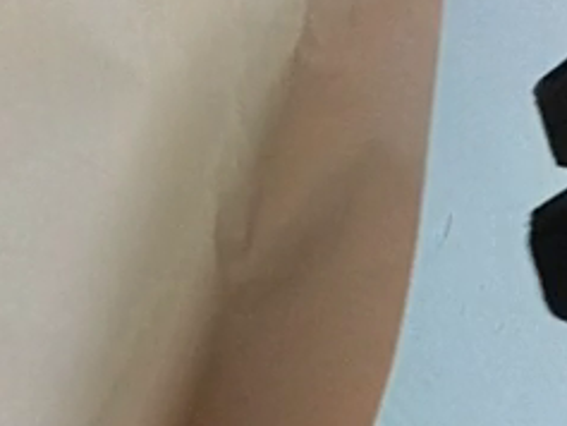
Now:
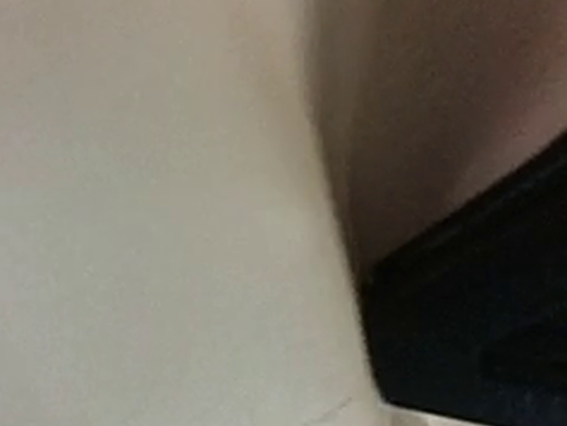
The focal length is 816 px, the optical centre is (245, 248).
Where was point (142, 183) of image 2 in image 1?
out of view
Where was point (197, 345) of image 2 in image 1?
out of view
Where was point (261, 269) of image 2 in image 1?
out of view
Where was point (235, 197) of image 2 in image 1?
out of view
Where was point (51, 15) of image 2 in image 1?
out of view
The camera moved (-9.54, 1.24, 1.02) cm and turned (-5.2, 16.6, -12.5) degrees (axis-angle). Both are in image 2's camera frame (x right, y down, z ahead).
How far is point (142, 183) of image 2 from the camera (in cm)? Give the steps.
Same point in image 1: out of view, so can't triangulate
Depth ≈ 8.3 cm
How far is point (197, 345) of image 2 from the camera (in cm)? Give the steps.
Same point in image 1: out of view, so can't triangulate
Depth ≈ 9.2 cm
